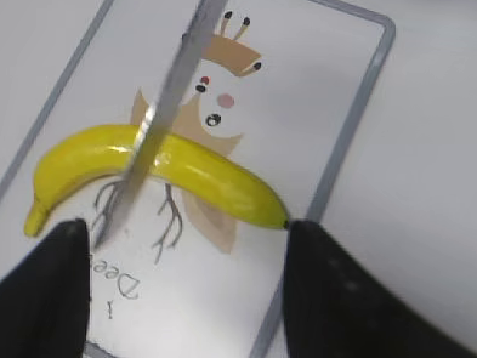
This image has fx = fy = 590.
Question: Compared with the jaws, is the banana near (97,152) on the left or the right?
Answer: Left.

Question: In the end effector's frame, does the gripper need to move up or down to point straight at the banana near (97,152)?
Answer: Down.

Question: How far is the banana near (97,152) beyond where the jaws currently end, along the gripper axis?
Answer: Roughly 27 cm.

